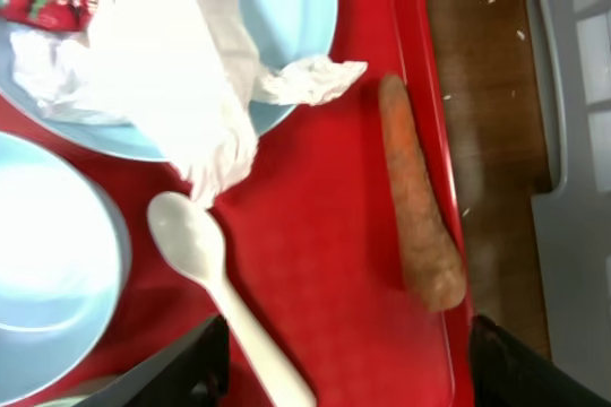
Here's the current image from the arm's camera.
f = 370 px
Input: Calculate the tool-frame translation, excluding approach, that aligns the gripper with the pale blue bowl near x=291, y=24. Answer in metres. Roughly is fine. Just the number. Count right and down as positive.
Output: (-0.04, -0.07)
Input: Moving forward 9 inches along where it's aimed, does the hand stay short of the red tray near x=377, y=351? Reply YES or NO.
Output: NO
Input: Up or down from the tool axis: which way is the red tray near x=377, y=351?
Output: down
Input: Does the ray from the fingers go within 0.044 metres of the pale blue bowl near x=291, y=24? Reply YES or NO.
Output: NO
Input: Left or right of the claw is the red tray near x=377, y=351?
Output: right
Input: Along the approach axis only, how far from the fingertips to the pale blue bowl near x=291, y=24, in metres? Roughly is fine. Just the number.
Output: 0.17
